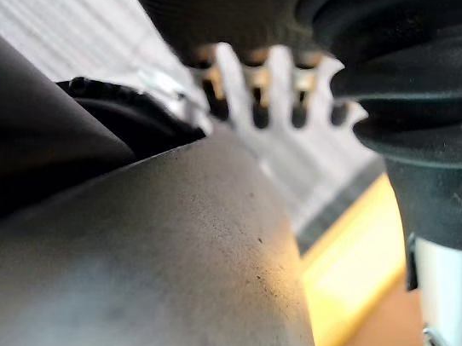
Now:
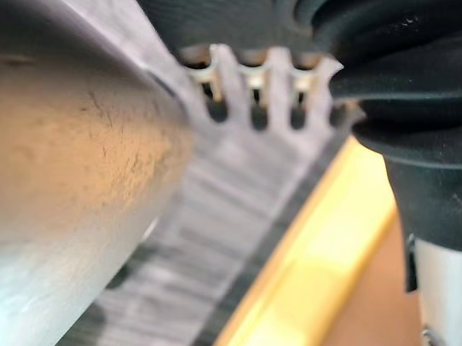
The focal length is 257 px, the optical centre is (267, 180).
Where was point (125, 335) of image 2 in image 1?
hidden
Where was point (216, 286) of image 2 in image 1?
hidden
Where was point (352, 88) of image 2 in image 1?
on the gripper
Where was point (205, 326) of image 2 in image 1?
hidden
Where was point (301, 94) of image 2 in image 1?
on the gripper
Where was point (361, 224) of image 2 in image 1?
[387, 257]
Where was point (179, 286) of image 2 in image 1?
hidden
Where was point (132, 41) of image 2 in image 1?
hidden
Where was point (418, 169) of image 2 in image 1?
on the gripper
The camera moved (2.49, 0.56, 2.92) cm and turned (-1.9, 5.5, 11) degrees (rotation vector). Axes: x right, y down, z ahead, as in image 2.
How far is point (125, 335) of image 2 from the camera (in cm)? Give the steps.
In image 1: hidden, so can't triangulate
Estimated depth ≈ 57.7 cm
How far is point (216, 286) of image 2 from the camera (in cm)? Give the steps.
In image 1: hidden, so can't triangulate
Estimated depth ≈ 62.7 cm
